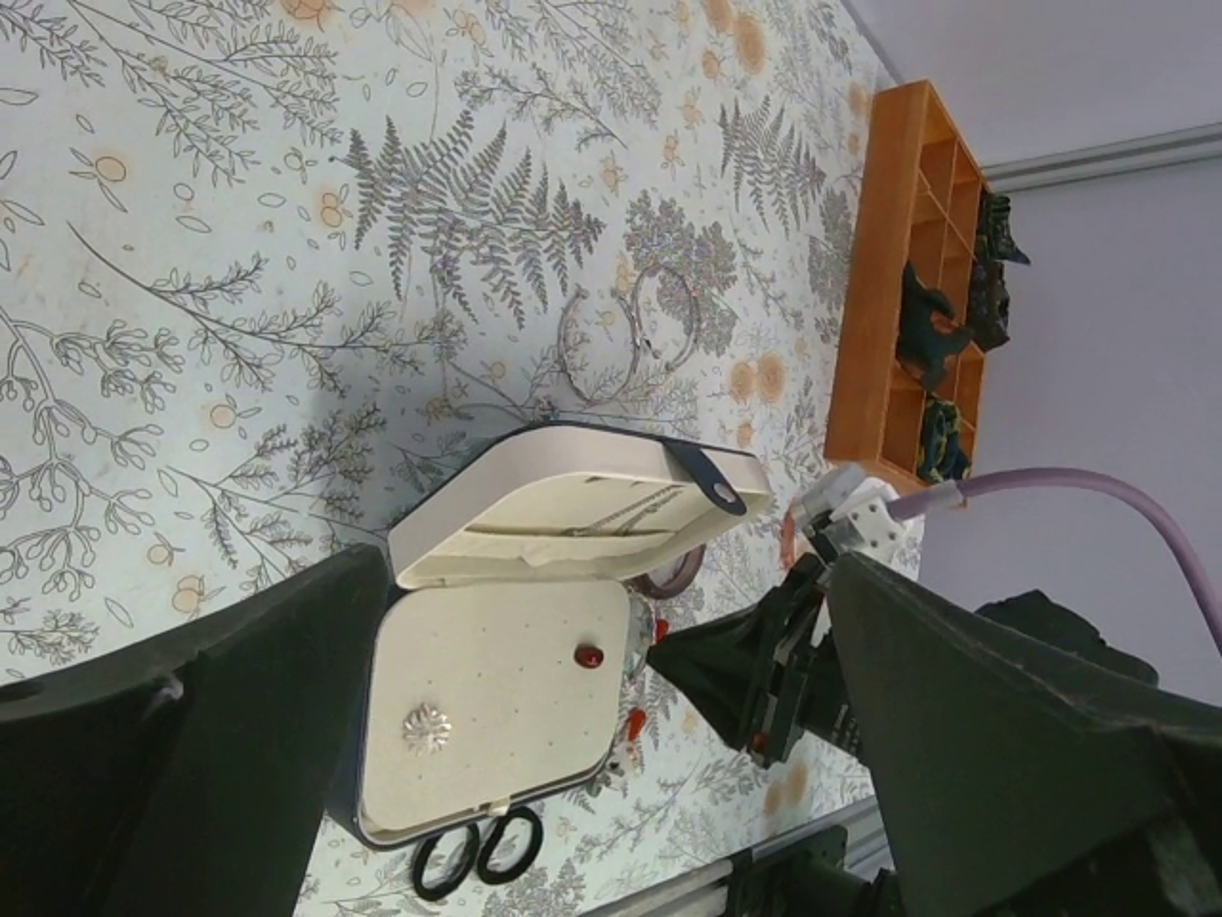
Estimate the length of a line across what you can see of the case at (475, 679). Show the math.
Real size: about 20.0 cm
Endpoints: (369, 846), (634, 434)
Size in pixels = sqrt((634 - 369)^2 + (846 - 434)^2) = 490 px
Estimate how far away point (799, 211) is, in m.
0.59
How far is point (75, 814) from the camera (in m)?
0.07
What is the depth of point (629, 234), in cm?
44.1
